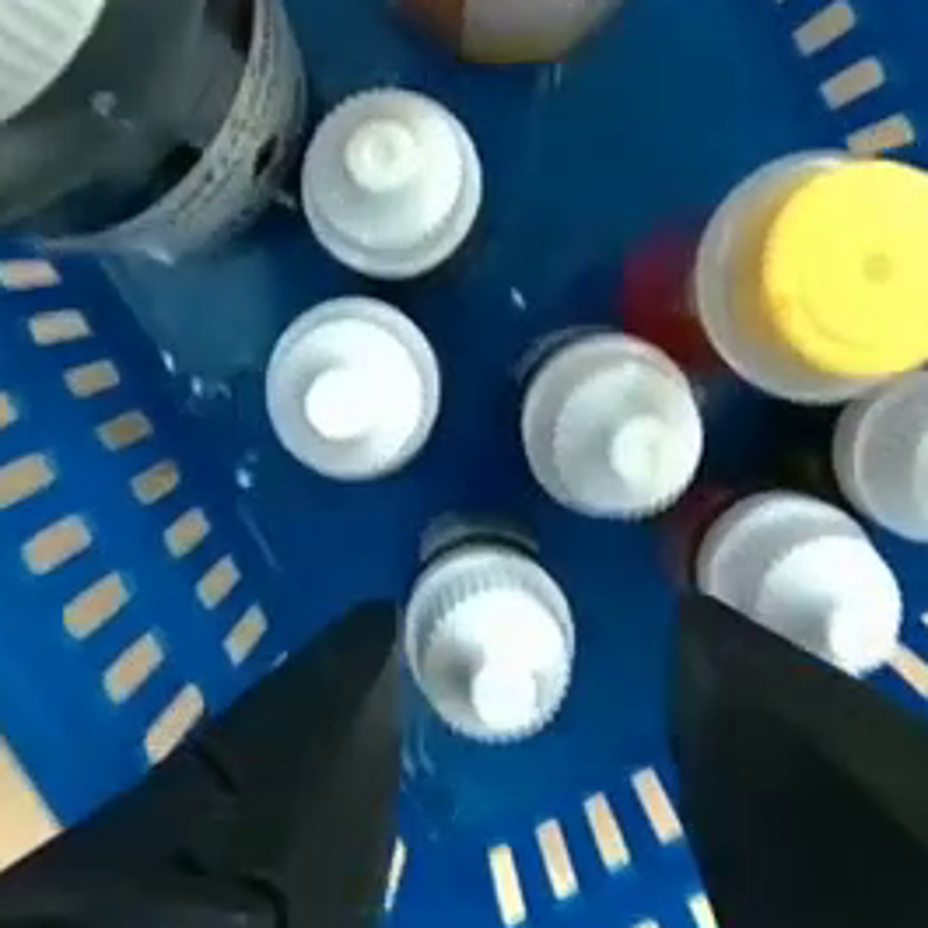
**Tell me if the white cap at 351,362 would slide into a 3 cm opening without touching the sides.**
yes

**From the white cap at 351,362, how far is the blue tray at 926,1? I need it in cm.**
That's roughly 7 cm.

